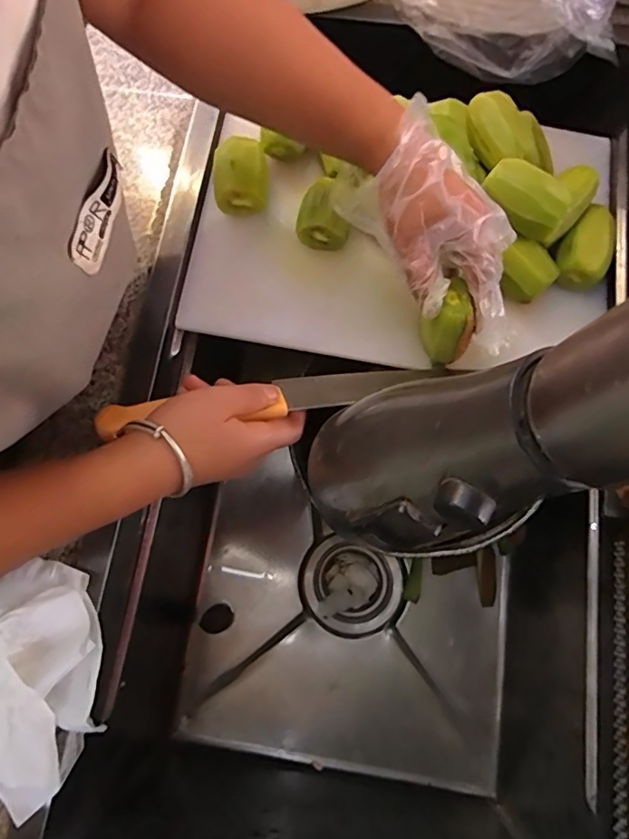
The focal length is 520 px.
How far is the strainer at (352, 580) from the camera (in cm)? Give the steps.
Opposite edges: (297, 586), (403, 586)
Actual size: about 12.1 cm
Size in pixels = 403 - 297 = 106 px
Depth = focal length * actual size / size in pixels = 520 * 12.1 / 106 = 59.4 cm
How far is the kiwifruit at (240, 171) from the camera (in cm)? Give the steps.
Opposite edges: (240, 136), (240, 216)
Actual size: about 6.8 cm
Size in pixels = 216 - 136 = 80 px
Depth = focal length * actual size / size in pixels = 520 * 6.8 / 80 = 44.2 cm
